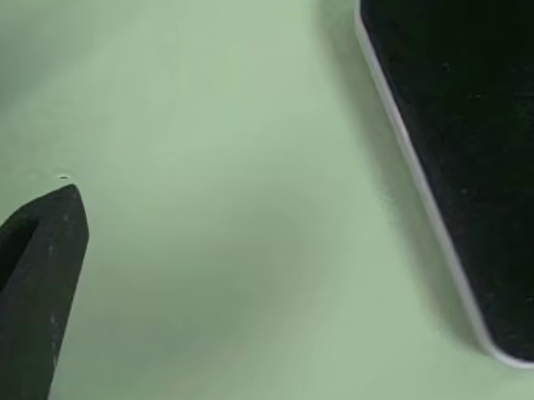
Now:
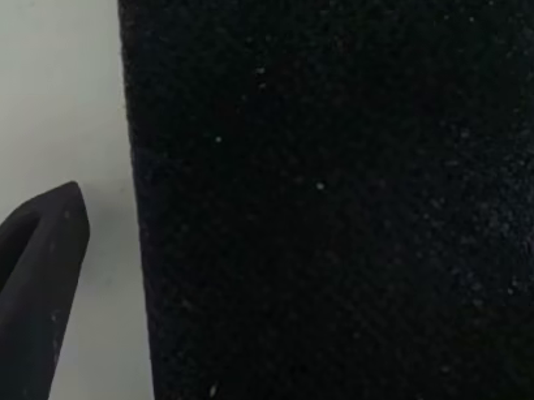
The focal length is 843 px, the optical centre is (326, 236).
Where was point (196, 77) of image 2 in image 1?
[416, 72]
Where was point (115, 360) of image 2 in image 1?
[401, 237]
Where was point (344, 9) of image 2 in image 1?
[465, 28]
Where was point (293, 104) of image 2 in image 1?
[457, 70]
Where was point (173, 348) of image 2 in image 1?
[439, 182]
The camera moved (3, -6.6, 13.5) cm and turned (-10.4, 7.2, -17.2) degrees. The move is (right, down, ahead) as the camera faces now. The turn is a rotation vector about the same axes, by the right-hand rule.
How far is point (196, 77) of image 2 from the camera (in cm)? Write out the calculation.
Same point in image 1: (416, 72)
Lens distortion: small
Corrected for the turn = (416, 72) rotated by (10.4, -7.2, 17.2) degrees = (383, -70)
Disparity in x = 383 − 196 = 187 px
Pixels from centre = 383 − 326 = 57 px
Depth = (focal length × move right − pixels from centre × move ahead) / disparity = (843 × 3 − 57 × 13.5) / 187 = (2529 − 769.5) / 187 = 1759.5 / 187 = 9.4 cm
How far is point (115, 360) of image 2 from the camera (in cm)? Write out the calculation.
Same point in image 1: (401, 237)
Lens distortion: small
Corrected for the turn = (401, 237) rotated by (10.4, -7.2, 17.2) degrees = (316, 91)
Disparity in y = 91 − 360 = -269 px
Pixels from centre = 91 − 236 = -145 px
Depth = (focal length × move down − pixels from centre × move ahead) / disparity = (843 × (-6.6) − (-145) × 13.5) / (-269) = (-5563.8 − (-1957.5)) / (-269) = -3606.3 / (-269) = 13.4 cm
